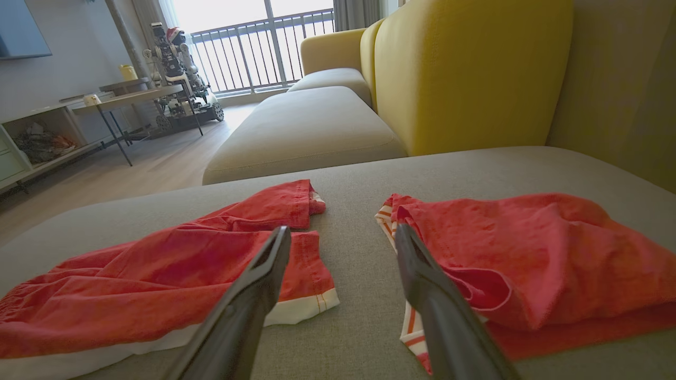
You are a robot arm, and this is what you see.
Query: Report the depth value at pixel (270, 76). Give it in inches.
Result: ~146.1 in
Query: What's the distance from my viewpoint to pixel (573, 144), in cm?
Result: ~53.6 cm
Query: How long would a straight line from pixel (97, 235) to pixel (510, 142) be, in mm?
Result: ~813 mm
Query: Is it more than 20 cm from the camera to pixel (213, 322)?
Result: No
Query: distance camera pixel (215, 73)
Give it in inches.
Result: ~145.2 in
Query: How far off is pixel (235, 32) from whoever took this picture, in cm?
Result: ~343.6 cm
